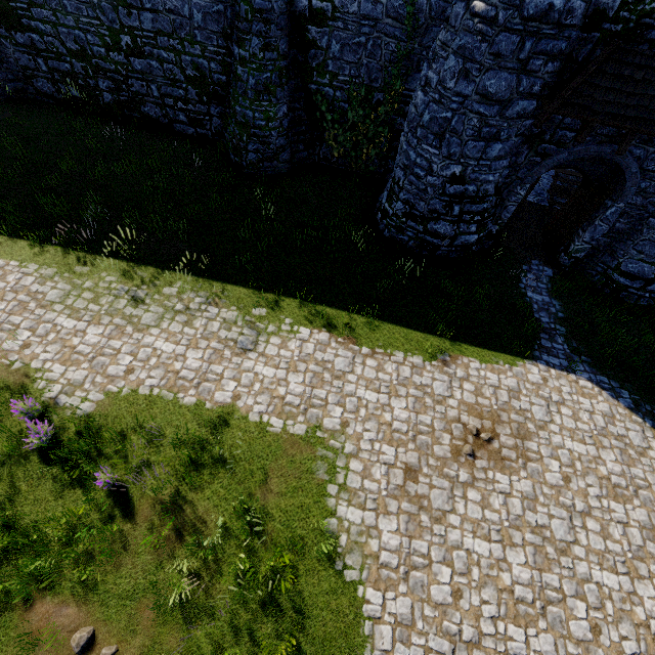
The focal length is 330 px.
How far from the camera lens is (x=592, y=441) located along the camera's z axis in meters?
8.64

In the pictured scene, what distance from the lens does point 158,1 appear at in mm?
11484

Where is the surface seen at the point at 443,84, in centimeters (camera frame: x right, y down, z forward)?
(312, -653, 880)

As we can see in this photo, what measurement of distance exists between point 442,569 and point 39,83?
76.9ft

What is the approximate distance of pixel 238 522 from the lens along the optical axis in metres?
6.60

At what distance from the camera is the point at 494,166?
9844 millimetres

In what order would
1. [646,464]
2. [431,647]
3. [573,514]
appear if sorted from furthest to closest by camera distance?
[646,464], [573,514], [431,647]

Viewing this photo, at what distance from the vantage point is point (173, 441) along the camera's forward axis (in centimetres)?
741

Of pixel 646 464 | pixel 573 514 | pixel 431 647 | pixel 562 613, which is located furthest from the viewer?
pixel 646 464

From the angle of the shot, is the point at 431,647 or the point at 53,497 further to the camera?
the point at 53,497

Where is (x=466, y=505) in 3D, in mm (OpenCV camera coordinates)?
(3126, 4003, 7383)

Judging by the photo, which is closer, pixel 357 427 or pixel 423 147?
pixel 357 427

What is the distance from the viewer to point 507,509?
7.44 m

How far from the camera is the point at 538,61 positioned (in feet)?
26.1

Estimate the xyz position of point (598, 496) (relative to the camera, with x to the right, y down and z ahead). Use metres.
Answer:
(6.47, 4.05, 7.83)

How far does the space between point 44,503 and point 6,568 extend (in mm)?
1060

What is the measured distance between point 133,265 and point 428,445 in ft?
32.9

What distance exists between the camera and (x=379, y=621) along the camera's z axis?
6.09 meters

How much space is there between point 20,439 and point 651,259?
1895 cm

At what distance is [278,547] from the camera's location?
6.38 metres

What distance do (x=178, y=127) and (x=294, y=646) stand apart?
18508 millimetres

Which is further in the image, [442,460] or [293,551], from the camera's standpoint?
[442,460]

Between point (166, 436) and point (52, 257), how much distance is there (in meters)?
7.11
